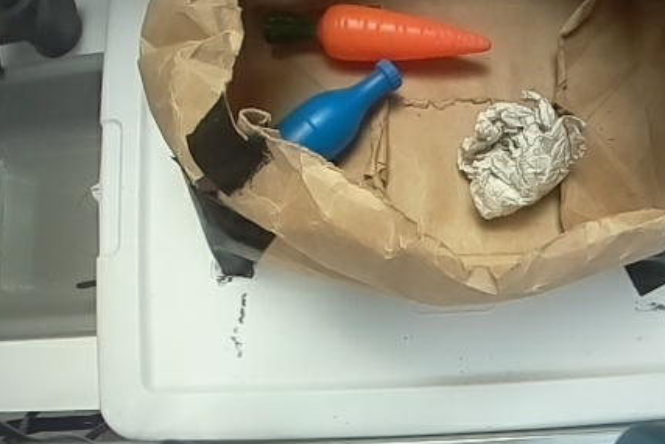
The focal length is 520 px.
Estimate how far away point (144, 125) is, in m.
0.311
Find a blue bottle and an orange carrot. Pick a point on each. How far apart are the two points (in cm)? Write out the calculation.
Blue bottle: pixel (324, 122), depth ≈ 25.9 cm
Orange carrot: pixel (352, 31), depth ≈ 27.7 cm
Gap in the image plane ≈ 5.8 cm
Depth gap = 27.7 − 25.9 = 1.8 cm
Total distance = √(gap in the image plane² + depth gap²) = √(5.8² + 1.8²) = 6.1 cm
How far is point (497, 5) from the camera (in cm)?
30.2
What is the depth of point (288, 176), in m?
0.182
